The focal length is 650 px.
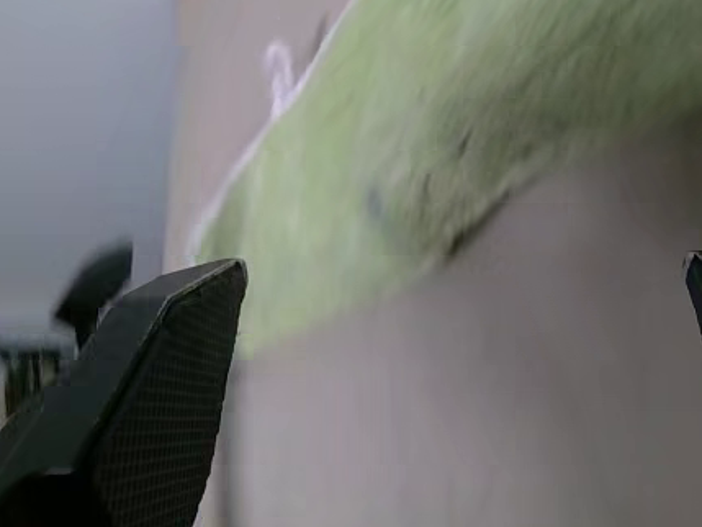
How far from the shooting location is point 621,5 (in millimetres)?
97

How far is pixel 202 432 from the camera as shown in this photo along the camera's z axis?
0.270 ft

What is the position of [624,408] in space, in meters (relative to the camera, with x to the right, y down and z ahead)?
(0.047, 0.025, 0.109)

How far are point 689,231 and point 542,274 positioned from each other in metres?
0.036

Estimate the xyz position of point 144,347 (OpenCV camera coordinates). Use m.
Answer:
(-0.021, 0.008, 0.068)

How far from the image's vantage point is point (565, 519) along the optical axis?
125 mm

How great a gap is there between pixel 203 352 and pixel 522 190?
0.078 metres

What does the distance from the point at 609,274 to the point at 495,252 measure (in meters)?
0.035

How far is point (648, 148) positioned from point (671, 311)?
0.088ft

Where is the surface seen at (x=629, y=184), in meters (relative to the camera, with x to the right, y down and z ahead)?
(0.047, -0.013, 0.105)

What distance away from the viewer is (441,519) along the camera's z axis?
0.170m

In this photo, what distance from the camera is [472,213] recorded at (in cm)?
15.0

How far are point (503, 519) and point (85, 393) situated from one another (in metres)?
0.111

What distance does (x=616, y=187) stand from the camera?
108 mm

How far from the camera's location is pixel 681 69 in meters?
0.093

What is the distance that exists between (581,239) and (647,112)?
28mm

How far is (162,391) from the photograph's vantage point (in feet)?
0.230

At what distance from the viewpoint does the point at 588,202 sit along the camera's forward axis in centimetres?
11.5
